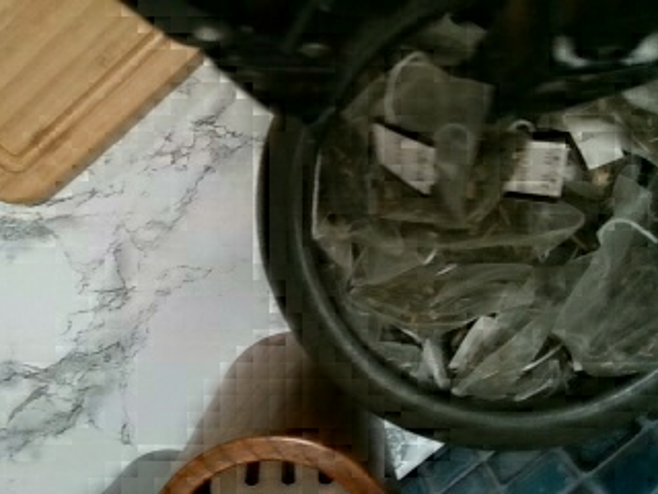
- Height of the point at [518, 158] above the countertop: 153 mm.
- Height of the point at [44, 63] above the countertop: 18 mm.
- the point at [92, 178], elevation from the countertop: 0 mm.
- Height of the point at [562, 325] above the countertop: 159 mm.
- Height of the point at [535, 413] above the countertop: 143 mm.
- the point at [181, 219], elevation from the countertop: 0 mm.
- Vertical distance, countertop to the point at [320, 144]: 139 mm.
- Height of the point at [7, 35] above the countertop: 18 mm.
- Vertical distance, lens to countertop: 344 mm.
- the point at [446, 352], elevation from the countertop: 139 mm.
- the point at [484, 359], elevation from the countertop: 142 mm.
